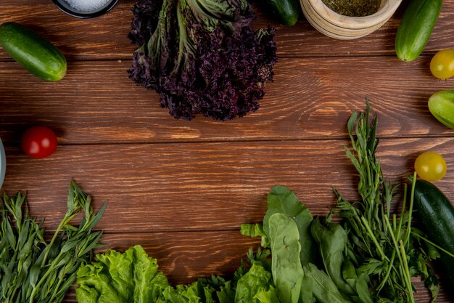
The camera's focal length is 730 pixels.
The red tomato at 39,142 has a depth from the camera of 74.8 centimetres.
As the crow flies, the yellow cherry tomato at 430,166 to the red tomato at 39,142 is 40.7 centimetres.
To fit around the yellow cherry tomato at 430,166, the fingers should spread 3.0 centimetres.
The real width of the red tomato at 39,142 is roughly 3.6 centimetres.
